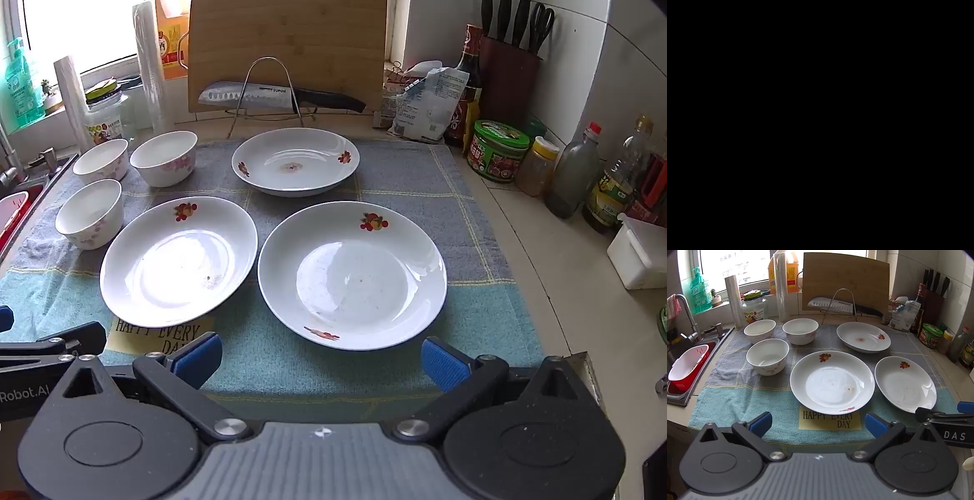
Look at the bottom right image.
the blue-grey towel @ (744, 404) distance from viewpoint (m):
0.282
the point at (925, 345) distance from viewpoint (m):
0.473
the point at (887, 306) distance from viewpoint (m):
0.492
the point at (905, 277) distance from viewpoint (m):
0.447
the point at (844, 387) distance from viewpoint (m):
0.316
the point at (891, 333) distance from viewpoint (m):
0.511
